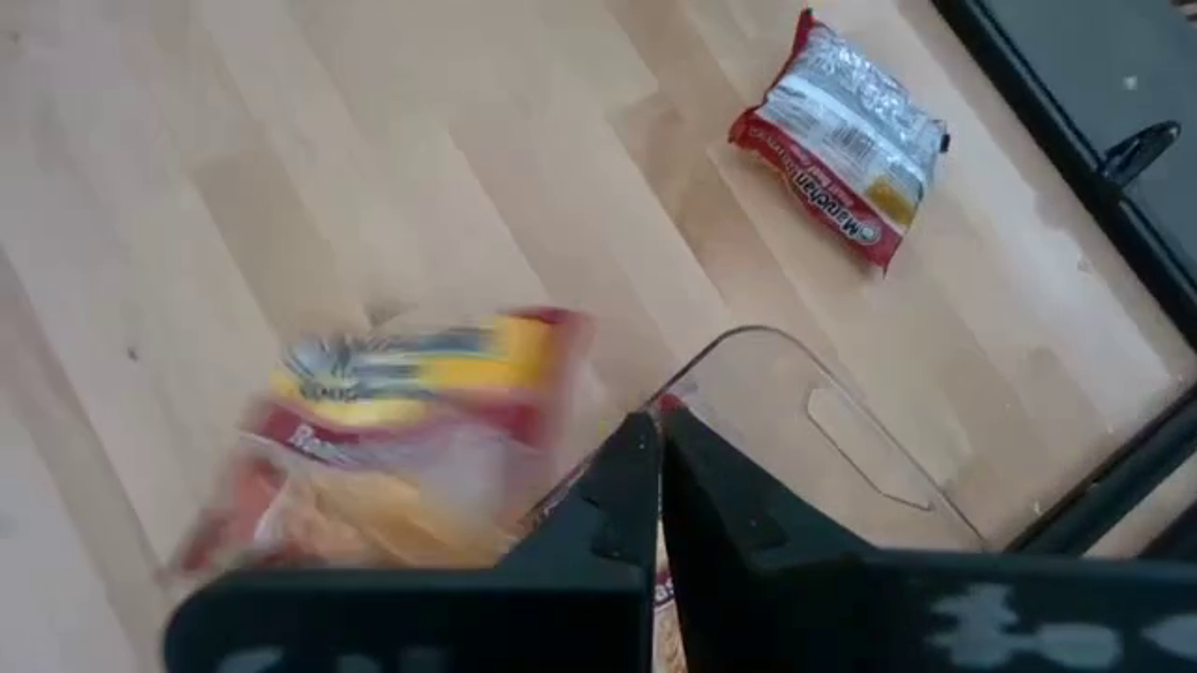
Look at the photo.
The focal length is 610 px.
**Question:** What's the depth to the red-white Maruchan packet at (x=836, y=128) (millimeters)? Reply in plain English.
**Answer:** Seen from the camera, the red-white Maruchan packet at (x=836, y=128) lies at a depth of 363 mm.

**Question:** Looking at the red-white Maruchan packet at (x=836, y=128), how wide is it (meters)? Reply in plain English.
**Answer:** The red-white Maruchan packet at (x=836, y=128) is roughly 0.12 m across.

